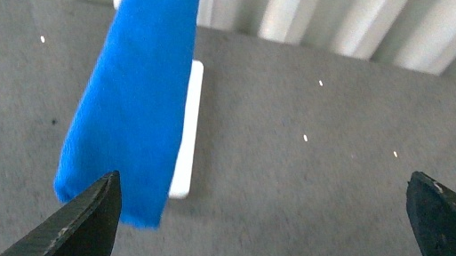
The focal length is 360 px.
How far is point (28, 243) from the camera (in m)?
0.069
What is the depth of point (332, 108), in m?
0.595
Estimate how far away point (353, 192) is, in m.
0.485
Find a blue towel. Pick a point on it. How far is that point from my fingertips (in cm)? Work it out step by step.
Where the fingertips would meet: pixel (259, 185), depth ~ 10.2 cm
Blue towel: pixel (126, 127), depth ~ 28.7 cm
Forward = object depth - fingertip depth = 28.7 - 10.2 = 18.5 cm
Right of the fingertips ~ -9.1 cm
Down from the fingertips ~ -0.8 cm
Distance = sqrt(forward**2 + right**2 + down**2) = sqrt(18.5**2 + (-9.1)**2 + (-0.8)**2) = 20.6 cm
